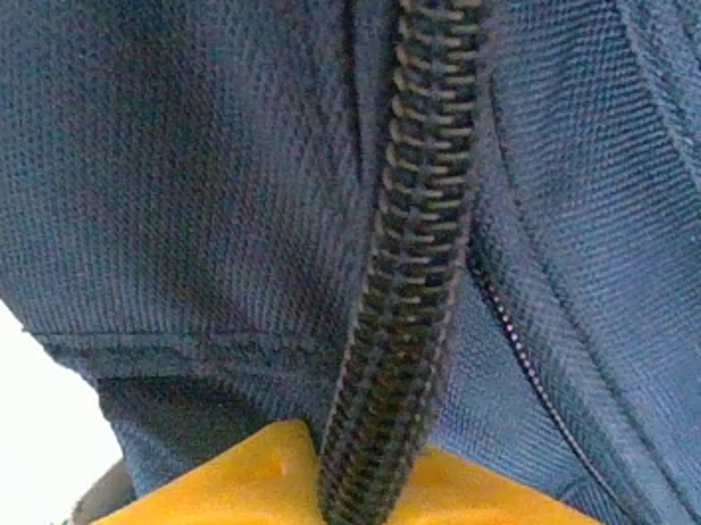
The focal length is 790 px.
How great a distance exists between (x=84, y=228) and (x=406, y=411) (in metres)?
0.040

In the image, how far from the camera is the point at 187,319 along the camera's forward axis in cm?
8.7

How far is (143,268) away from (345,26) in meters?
0.036

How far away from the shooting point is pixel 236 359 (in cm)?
8.9

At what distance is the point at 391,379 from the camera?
68 millimetres

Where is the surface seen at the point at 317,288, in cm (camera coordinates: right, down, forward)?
(-0.3, 0.3, 8.1)

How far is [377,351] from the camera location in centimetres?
6.7

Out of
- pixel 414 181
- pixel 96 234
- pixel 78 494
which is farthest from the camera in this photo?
pixel 78 494

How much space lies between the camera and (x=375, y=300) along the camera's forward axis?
6.6 centimetres

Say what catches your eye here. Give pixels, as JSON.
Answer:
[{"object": "zipper chain", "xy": [412, 105]}]

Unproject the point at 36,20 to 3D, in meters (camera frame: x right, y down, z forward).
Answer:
(-0.031, -0.024, 0.074)

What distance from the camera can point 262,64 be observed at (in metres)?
0.072

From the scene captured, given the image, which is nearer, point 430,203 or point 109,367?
point 430,203

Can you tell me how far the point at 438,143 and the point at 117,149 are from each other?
0.117 feet

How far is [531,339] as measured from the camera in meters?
0.091

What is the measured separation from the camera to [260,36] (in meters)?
0.071

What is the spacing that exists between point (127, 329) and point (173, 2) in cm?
3.7

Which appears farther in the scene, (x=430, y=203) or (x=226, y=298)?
(x=226, y=298)
